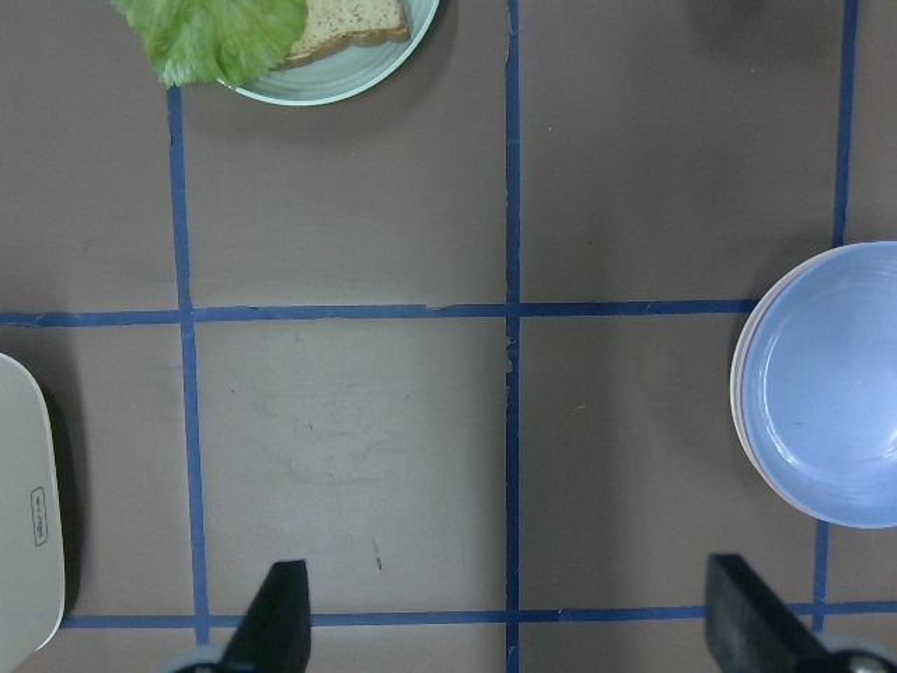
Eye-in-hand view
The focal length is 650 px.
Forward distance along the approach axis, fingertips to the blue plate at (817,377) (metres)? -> 0.326 metres
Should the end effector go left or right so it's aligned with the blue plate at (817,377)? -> Right
